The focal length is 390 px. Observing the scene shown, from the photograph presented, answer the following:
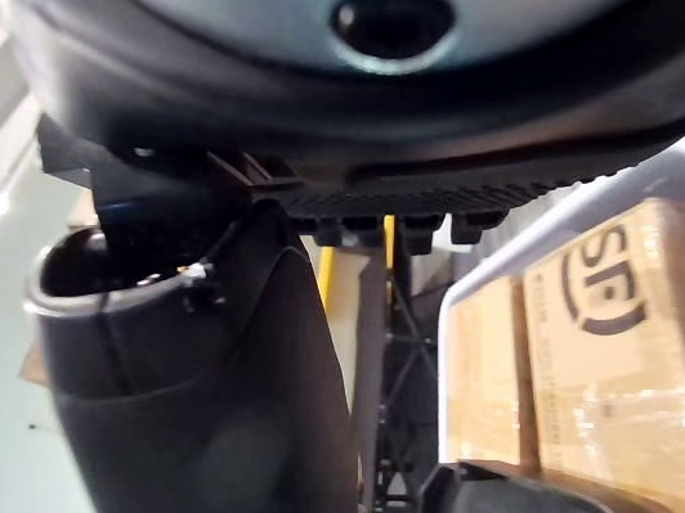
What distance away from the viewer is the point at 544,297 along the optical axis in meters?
0.284

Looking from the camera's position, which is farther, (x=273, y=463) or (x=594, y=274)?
(x=594, y=274)

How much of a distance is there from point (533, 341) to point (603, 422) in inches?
2.98

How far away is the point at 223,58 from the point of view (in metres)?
0.050

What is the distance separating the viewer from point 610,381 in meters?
0.222

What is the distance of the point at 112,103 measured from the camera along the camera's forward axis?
5.6cm

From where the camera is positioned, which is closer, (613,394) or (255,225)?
(255,225)

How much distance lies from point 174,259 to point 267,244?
0.015m

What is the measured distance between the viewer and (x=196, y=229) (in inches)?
2.38

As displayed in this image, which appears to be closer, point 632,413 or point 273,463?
point 273,463

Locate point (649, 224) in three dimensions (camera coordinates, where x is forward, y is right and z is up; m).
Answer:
(0.208, 0.168, 0.017)

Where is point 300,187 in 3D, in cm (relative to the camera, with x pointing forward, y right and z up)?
(7.2, -0.8, 1.3)

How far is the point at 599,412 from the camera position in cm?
22.7

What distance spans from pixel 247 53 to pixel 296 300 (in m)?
0.038

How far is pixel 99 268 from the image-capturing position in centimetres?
6.2

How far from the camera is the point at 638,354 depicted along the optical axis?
0.207 metres

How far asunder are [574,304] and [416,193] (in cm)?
23.2

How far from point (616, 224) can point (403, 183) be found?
0.221m

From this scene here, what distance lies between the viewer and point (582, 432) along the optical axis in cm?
23.7

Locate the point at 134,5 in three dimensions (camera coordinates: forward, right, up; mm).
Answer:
(48, -24, 29)

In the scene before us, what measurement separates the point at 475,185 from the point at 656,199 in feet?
0.673
